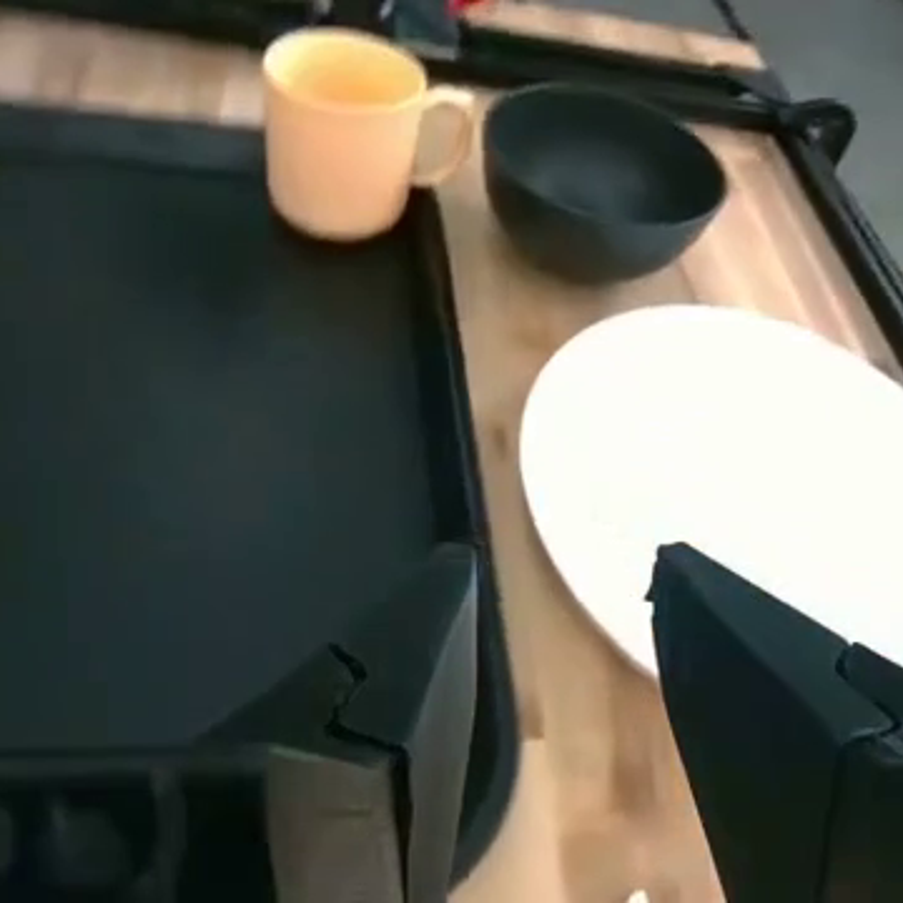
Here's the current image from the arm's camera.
Horizontal move in the image needed to bring the plate @ (718, 437) to the mug: left.
The horizontal direction the plate @ (718, 437) must move in the image to reach the tray @ (53, 372) is left.
the on-screen vertical direction for getting the plate @ (718, 437) to the mug is up
Sliding the mug over to the tray @ (53, 372) would move it in the image in this vertical direction: down.
